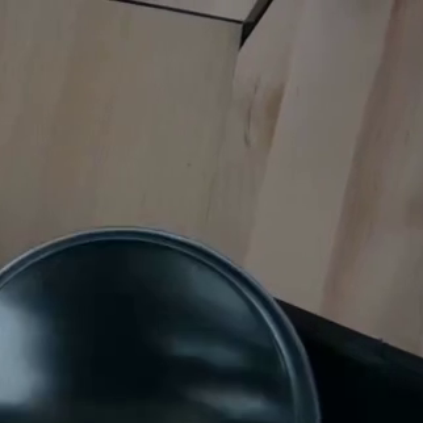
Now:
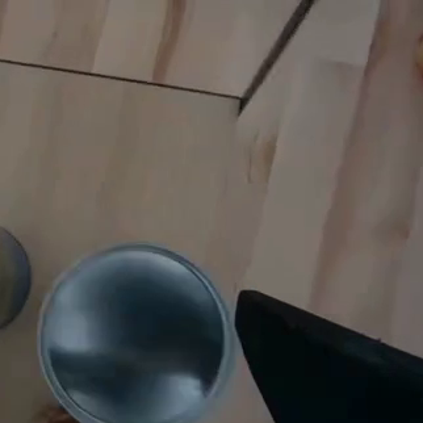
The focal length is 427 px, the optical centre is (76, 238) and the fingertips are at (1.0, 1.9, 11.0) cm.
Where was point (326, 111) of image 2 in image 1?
[346, 51]
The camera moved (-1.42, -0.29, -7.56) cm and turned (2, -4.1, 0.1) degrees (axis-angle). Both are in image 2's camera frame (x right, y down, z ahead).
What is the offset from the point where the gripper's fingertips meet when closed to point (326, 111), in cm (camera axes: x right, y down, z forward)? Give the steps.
Match in image 1: (346, 51)
Lens distortion: small
Without the rotation = (346, 51) rotated by (-2, 4.1, -0.1) degrees = (386, 59)
Parallax in x = 386 − 326 = 60 px
Pixels from centre = 386 − 76 = 310 px
Depth = (focal length × move right − pixels from centre × move ahead) / parallax = (427 × (-1.42) − 310 × (-7.56)) / 60 = (-606.34 − (-2343.6)) / 60 = 1737.26 / 60 = 29.0 cm
Right of the camera ≈ 17.2 cm
Down from the camera ≈ -8.8 cm
From the fingertips = (right, down, depth) − fingertips = (17.2, -8.8, 29.0) − (1.0, 1.9, 11.0) = (16.2, -10.7, 18.0) cm
Between the fingers? no
